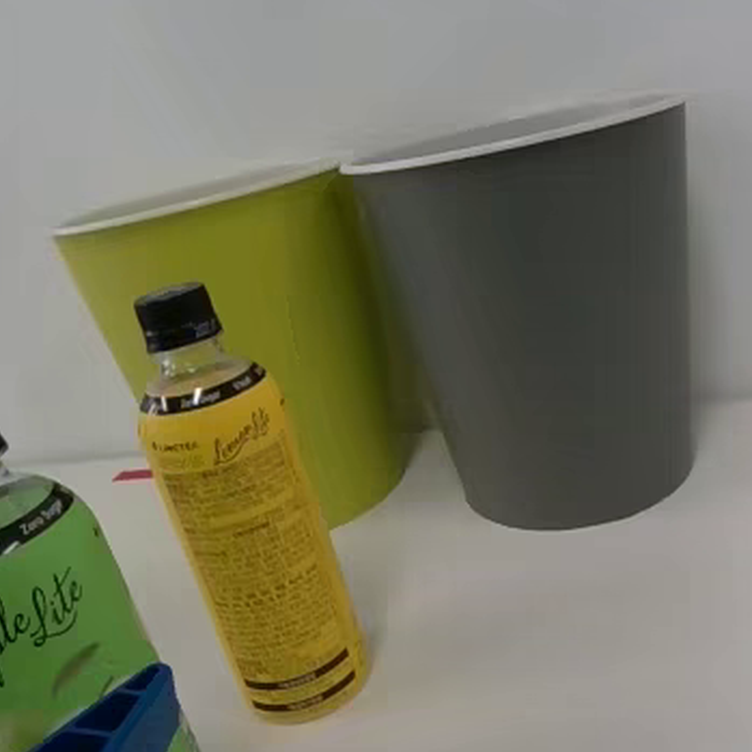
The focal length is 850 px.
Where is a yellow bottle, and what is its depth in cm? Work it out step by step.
Pixel: (244, 541)
Edges: (165, 293), (317, 716)
Size in the image = sqrt((317 - 165)**2 + (716 - 293)**2) = 449 px
Physical size ~ 20.6 cm
Distance from the camera = focal length * physical size / size in the image = 850 * 20.6 / 449 = 39.0 cm
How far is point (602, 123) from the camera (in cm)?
40.8
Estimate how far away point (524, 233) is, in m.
0.427
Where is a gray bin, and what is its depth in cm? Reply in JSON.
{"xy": [546, 328], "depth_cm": 45.5}
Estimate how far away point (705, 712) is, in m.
0.358
